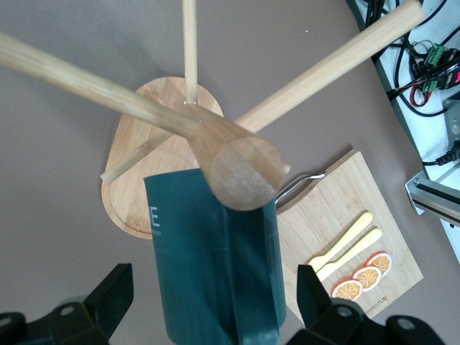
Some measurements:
1. Euclidean distance, fingertips → the cup at (213, 288)?
3.9 cm
